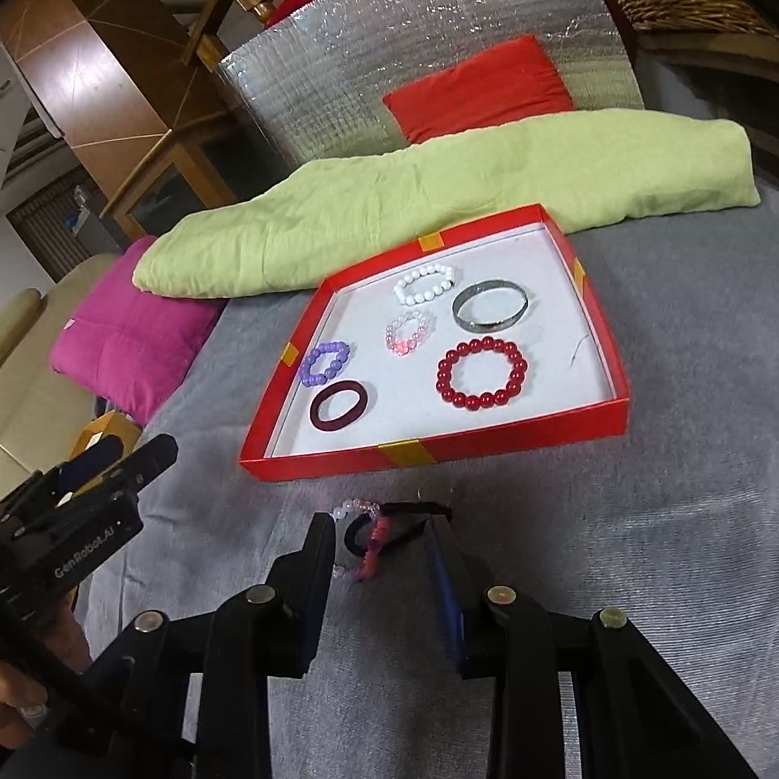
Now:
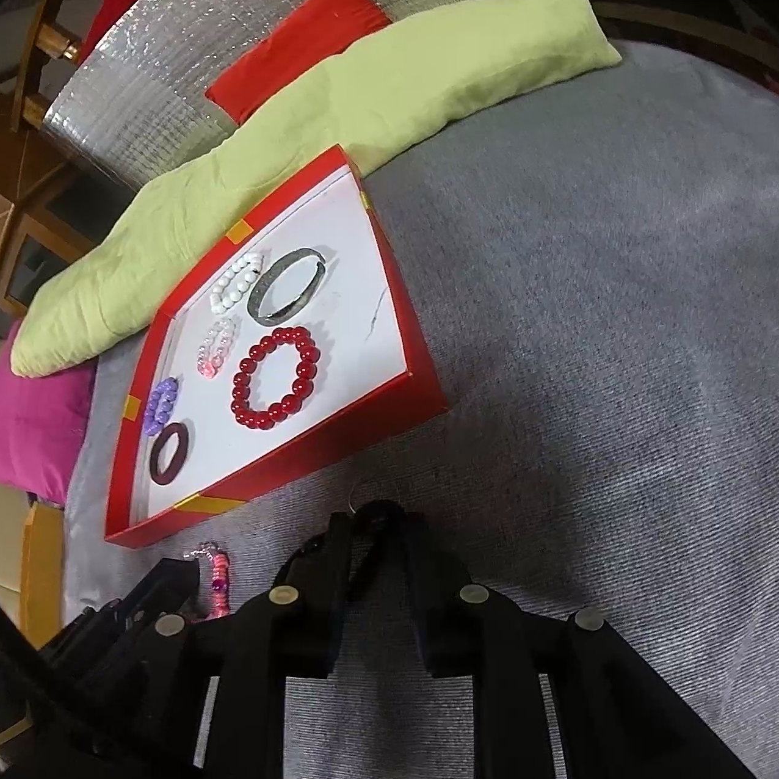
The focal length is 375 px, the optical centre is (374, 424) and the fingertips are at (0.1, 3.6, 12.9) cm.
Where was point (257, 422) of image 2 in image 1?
[465, 403]
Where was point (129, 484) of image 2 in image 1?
[273, 421]
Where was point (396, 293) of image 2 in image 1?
[606, 344]
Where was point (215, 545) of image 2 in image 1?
[371, 498]
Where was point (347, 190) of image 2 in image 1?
[539, 245]
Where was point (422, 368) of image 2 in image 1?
[628, 401]
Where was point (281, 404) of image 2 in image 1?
[494, 395]
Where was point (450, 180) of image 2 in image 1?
[630, 272]
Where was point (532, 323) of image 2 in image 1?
[683, 394]
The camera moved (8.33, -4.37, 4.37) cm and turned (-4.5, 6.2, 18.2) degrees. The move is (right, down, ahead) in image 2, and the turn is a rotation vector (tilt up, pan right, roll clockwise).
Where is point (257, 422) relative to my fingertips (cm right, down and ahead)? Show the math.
Same point in image 1: (465, 403)
Lens distortion: small
Without the rotation = (465, 403) rotated by (4.5, -6.2, -18.2) degrees = (409, 354)
Disparity in x = 409 - 257 = 152 px
Pixels from centre = 409 - 374 = 35 px
Depth = (focal length * move right - pixels from centre * move ahead) / disparity = (375 * 8.33 - 35 * 4.37) / 152 = (3123.75 - 152.95) / 152 = 2970.8 / 152 = 19.5 cm
Right of the camera = (x - centre x) * depth / focal length = (257 - 374) * 19.5 / 375 = -6.1 cm
Down from the camera = (y - centre y) * depth / focal length = (422 - 424) * 19.5 / 375 = -0.1 cm
From the fingertips = (right, down, depth) - fingertips = (-6.1, -0.1, 19.5) - (0.1, 3.6, 12.9) = (-6.2, -3.7, 6.6) cm
Is that point where the fingertips would close? no
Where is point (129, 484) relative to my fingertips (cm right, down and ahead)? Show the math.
Same point in image 1: (273, 421)
Lens distortion: too large to triangulate
Depth ~ 26.2 cm
Right of the camera ~ -20.4 cm
Down from the camera ~ 5.0 cm
From the fingertips = (right, down, depth) - fingertips = (-20.4, 5.0, 26.2) - (0.1, 3.6, 12.9) = (-20.5, 1.4, 13.3) cm
Is that point where the fingertips would close? no
